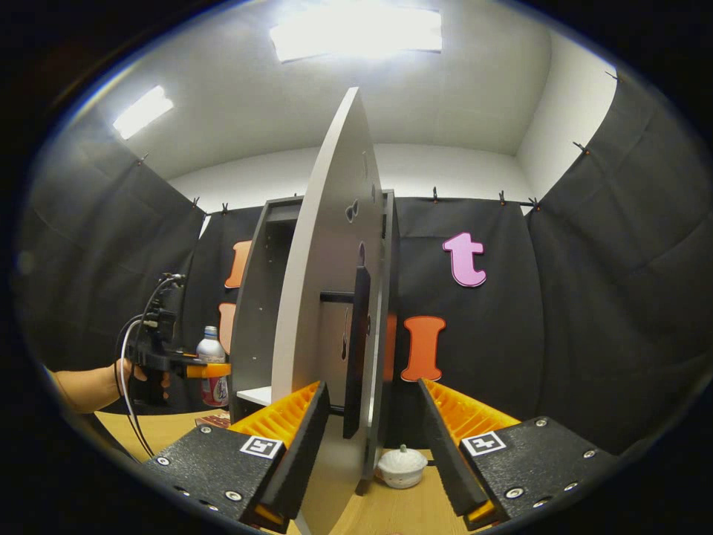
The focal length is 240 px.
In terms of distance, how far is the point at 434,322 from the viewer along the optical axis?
0.752 meters

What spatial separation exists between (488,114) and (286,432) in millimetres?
2128

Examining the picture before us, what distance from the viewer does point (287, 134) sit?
65.58 inches

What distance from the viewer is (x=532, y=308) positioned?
677mm

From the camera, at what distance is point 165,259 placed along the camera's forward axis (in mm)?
1024

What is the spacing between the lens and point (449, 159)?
158.5 cm

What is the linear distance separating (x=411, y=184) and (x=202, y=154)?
2.030 m

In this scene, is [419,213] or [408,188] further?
[408,188]

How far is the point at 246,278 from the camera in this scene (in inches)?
21.46

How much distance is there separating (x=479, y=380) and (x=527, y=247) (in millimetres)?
609

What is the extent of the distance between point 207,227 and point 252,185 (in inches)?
26.94

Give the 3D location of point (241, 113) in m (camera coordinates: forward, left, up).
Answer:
(1.368, 0.952, 1.407)

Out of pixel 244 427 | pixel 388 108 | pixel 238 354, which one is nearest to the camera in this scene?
pixel 244 427

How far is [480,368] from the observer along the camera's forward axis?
0.648 m

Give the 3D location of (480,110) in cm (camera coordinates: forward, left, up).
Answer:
(124.8, -91.4, 137.1)

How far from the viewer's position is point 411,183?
4.949 feet

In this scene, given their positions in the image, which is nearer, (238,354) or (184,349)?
(238,354)

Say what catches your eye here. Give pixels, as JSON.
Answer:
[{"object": "open door", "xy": [323, 297]}, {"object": "small white lidded pot", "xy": [401, 464]}, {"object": "bottle", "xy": [209, 348]}]
